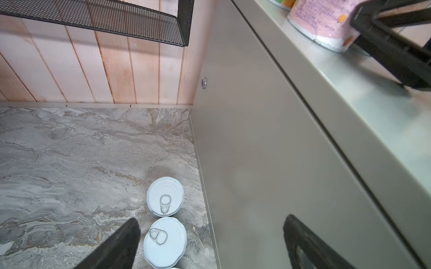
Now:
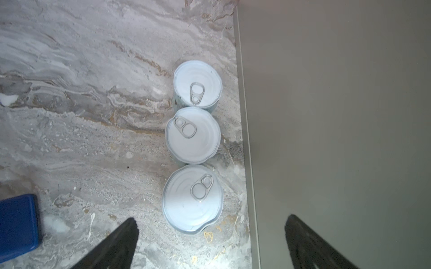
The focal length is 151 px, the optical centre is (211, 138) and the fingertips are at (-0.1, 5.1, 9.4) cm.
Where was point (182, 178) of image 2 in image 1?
out of view
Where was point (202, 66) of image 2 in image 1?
[167, 180]
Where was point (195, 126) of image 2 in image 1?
[166, 232]
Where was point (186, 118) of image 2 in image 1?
[159, 228]
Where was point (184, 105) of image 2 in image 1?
[156, 216]
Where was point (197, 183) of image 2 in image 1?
out of view
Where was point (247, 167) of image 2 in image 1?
[214, 248]
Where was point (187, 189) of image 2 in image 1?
out of view
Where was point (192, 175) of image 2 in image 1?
out of view
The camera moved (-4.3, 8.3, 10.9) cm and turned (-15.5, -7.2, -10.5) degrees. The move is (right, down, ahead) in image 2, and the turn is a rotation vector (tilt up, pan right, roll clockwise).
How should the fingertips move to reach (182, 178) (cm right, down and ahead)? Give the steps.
In image 1: out of view, so can't triangulate
Depth: about 18.5 cm
Right of the camera: about -3.5 cm
Down from the camera: about 4.5 cm
From the fingertips = (right, down, depth) - fingertips = (-3.5, 4.5, 18.5) - (-0.1, 5.1, 9.4) = (-3.4, -0.6, 9.1) cm
Between the fingers? no
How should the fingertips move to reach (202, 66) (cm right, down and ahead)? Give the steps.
In image 1: (167, 180)
Lens distortion: small, but non-square pixels can throw off triangulation
Depth: about 23.4 cm
Right of the camera: about -1.4 cm
Down from the camera: about -10.5 cm
From the fingertips = (right, down, depth) - fingertips = (-1.4, -10.5, 23.4) - (-0.1, 5.1, 9.4) = (-1.3, -15.6, 14.0) cm
Between the fingers? no
